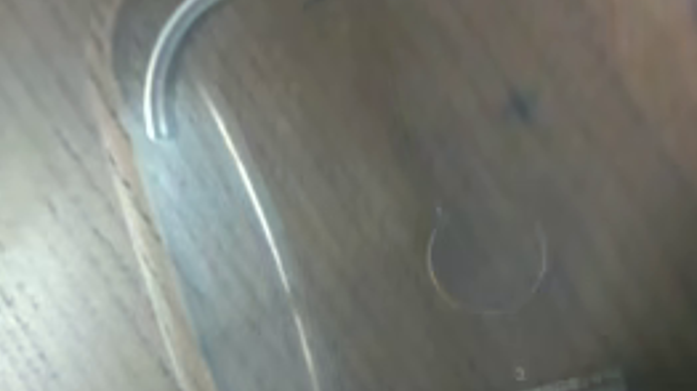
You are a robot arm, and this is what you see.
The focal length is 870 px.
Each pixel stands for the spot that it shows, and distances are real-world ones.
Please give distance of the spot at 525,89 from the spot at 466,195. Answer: 0.8 inches
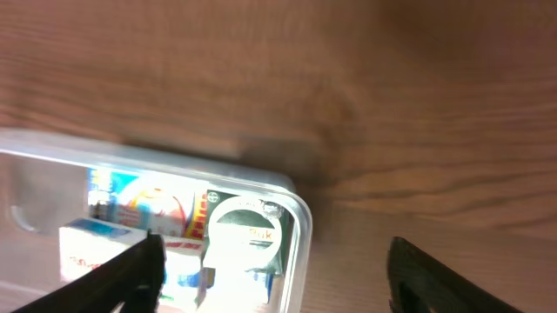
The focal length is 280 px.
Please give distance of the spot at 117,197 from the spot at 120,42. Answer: 5.9 inches
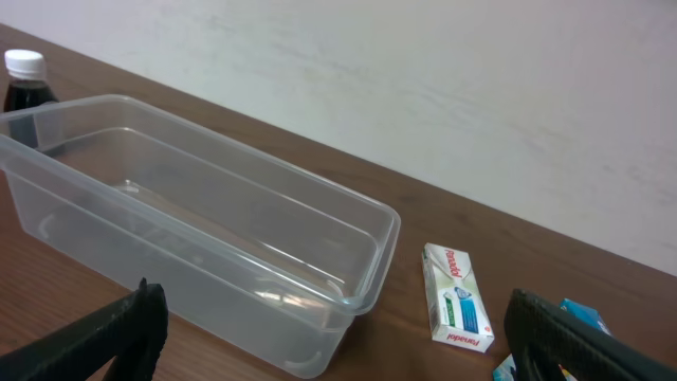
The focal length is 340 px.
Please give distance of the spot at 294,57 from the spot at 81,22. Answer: 17.5 inches
